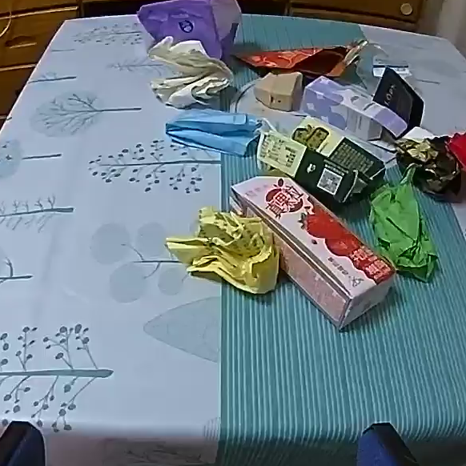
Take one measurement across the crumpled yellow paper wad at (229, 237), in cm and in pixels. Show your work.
Actual size ≈ 5.3 cm
Edges: (215, 280), (238, 214)
Apparent size = √((238 − 215)² + (280 − 214)²) = 70 px
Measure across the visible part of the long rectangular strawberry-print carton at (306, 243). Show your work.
Actual size ≈ 5.9 cm
Edges: (283, 266), (336, 216)
Apparent size = √((336 − 283)² + (266 − 216)²) = 73 px
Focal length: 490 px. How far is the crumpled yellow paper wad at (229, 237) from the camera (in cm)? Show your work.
Depth = focal length × actual size ÷ apparent size = 490 × 5.3 ÷ 70 = 37.1 cm
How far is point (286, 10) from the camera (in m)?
1.062
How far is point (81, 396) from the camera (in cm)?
33.5
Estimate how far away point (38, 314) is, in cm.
37.6
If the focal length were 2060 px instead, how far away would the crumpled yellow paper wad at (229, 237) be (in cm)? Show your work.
Depth = focal length × actual size ÷ apparent size = 2060 × 5.3 ÷ 70 = 156.0 cm
